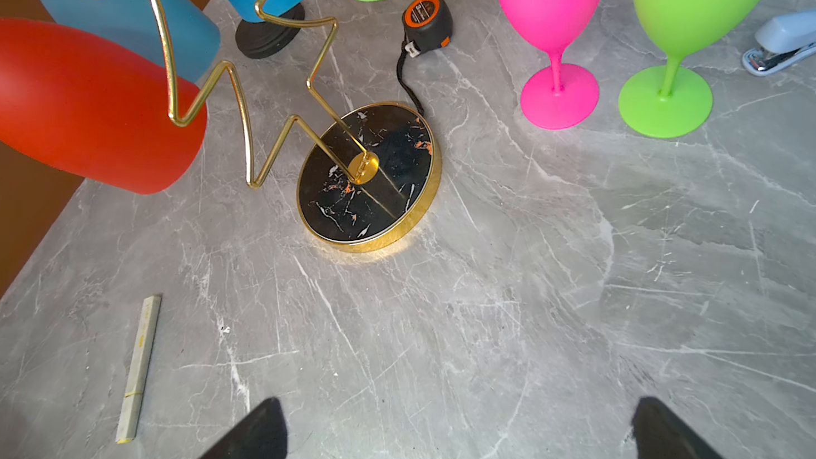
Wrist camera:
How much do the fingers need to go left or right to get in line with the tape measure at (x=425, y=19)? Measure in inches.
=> left 1.7 in
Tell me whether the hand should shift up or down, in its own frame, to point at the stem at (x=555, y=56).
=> up
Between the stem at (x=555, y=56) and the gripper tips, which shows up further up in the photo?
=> the stem at (x=555, y=56)
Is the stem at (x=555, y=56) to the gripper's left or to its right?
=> right
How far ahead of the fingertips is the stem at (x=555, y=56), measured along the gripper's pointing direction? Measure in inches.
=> about 10.6 in
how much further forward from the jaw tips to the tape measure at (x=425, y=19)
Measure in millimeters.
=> about 401 mm
